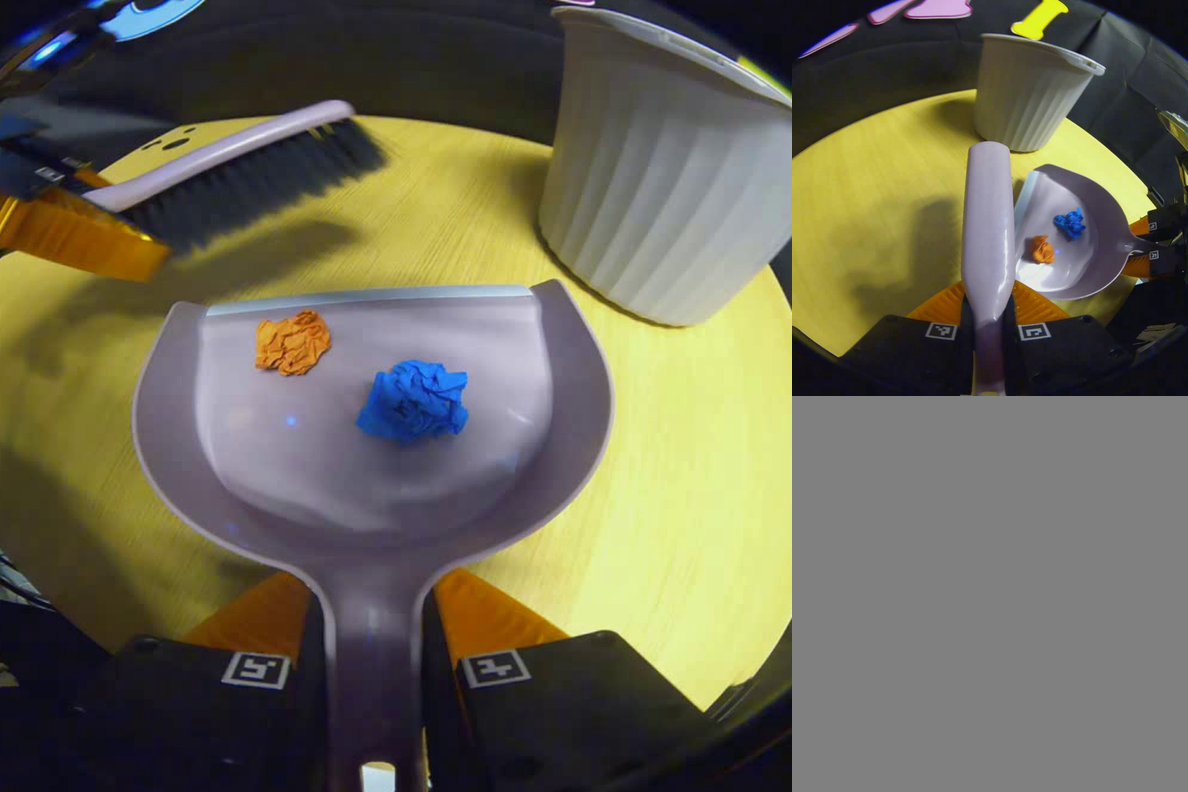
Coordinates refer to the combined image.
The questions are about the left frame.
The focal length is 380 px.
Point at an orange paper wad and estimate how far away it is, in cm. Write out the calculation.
Pixel: (292, 342)
Endpoints: (257, 342), (331, 342)
Span in the image = 331 − 257 = 74 px
Real span ≈ 4.0 cm
Depth = focal length × real span ÷ span in the image = 380 × 4.0 ÷ 74 = 20.5 cm
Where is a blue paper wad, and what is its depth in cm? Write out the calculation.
Pixel: (414, 401)
Endpoints: (369, 389), (467, 417)
Span in the image = √((467 − 369)² + (417 − 389)²) = 102 px
Real span ≈ 4.7 cm
Depth = focal length × real span ÷ span in the image = 380 × 4.7 ÷ 102 = 17.5 cm
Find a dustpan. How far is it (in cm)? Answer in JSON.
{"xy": [300, 473], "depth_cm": 17.2}
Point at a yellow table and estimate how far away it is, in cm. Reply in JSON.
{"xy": [673, 529], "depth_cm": 13.8}
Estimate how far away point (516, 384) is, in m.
0.17
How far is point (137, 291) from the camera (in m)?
0.25
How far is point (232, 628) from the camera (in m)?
0.09
